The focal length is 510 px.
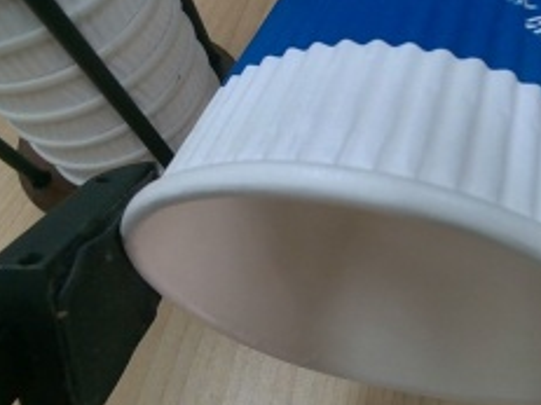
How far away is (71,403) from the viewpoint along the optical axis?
73 mm

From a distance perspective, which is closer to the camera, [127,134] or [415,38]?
[415,38]

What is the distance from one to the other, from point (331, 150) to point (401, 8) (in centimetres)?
2.5

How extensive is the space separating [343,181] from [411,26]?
2.5 centimetres

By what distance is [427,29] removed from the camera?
57 mm

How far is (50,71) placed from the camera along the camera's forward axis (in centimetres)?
16.3

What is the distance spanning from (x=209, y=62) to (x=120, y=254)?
170 mm

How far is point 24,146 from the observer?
0.240 m

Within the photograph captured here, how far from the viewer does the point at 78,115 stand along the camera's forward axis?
177 mm

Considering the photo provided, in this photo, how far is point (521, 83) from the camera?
5.3 centimetres

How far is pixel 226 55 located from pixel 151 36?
2.74 inches

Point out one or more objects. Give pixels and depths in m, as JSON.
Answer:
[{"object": "cup", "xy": [450, 59], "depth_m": 0.053}]

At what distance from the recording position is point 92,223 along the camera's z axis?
0.074 meters

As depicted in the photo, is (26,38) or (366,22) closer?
(366,22)

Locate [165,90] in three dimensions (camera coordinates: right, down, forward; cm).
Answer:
(-3.7, -4.1, 18.9)

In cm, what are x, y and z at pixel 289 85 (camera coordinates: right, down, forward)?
(0.2, -1.3, 5.6)

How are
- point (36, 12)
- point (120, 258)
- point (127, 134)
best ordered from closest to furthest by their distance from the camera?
1. point (120, 258)
2. point (36, 12)
3. point (127, 134)

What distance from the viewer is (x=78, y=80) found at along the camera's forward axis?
0.548 ft
